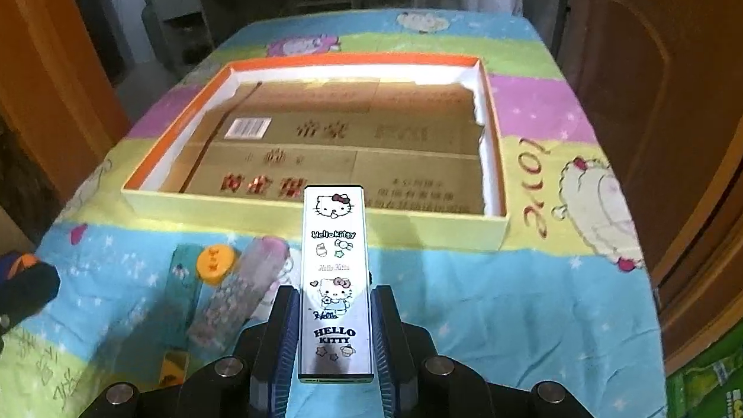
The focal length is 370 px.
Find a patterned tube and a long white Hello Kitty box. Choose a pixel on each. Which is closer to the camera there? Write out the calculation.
Patterned tube: at (241, 294), depth ≈ 21.1 cm
Long white Hello Kitty box: at (335, 282), depth ≈ 12.8 cm
Compare the depths: 12.8 < 21.1
Answer: long white Hello Kitty box
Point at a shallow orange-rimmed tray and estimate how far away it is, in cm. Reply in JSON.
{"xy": [403, 228], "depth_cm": 22.3}
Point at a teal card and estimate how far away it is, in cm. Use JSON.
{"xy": [182, 288], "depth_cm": 22.9}
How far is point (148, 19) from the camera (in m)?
1.960
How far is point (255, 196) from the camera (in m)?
0.290
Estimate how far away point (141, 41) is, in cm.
241.0
